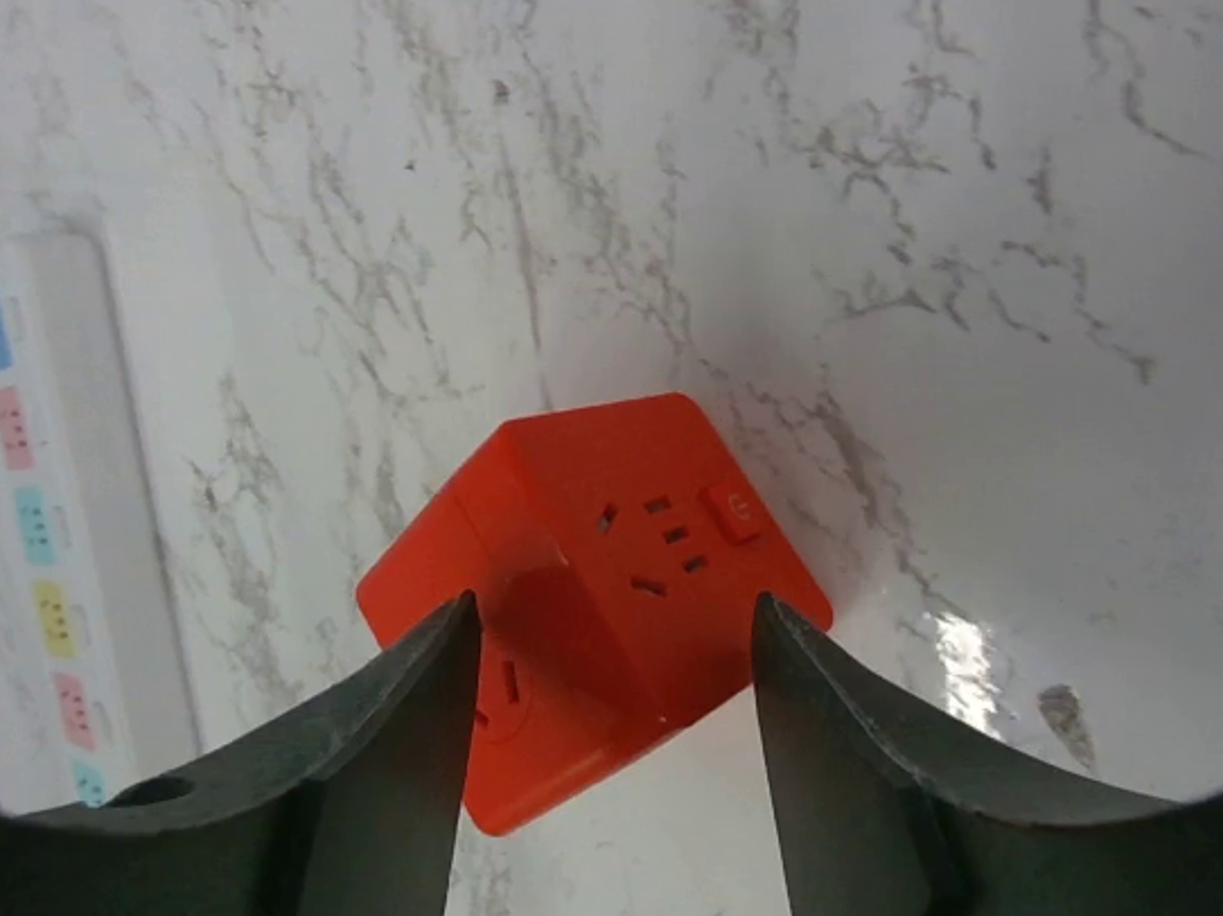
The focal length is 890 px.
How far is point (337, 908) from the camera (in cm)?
7.6
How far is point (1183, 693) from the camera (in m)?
0.14
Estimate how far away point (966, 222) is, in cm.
15.0
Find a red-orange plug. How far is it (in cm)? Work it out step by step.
Position in the image: (617, 549)
Edge pixels: (478, 449), (667, 735)
Apparent size = √((667 − 478)² + (735 − 449)²) = 343 px
Physical size ≈ 5.6 cm
Distance = focal length × physical size / apparent size = 890 × 5.6 / 343 = 14.5 cm
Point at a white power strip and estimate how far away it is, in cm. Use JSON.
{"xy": [91, 583], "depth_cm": 35.6}
